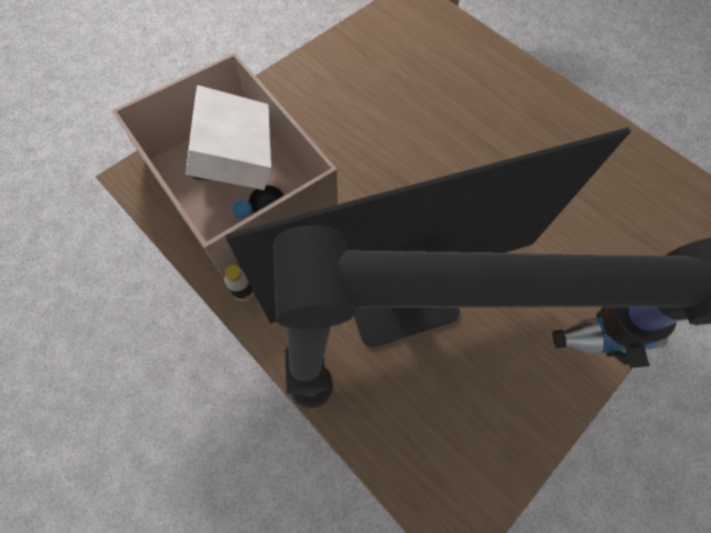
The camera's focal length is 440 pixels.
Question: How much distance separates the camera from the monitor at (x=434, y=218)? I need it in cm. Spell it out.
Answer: sixty-four centimetres

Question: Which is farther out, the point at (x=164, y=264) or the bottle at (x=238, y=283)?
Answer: the point at (x=164, y=264)

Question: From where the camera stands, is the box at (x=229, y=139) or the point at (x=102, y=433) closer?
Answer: the box at (x=229, y=139)

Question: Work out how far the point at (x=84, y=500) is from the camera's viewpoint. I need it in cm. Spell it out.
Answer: one hundred forty-three centimetres

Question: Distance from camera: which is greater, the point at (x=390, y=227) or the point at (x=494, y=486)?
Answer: the point at (x=494, y=486)

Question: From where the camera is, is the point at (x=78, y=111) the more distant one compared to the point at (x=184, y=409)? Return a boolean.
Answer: true

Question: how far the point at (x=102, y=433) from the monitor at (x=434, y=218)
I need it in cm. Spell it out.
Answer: one hundred forty-five centimetres

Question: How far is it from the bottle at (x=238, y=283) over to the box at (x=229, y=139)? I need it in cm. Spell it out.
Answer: twenty-eight centimetres

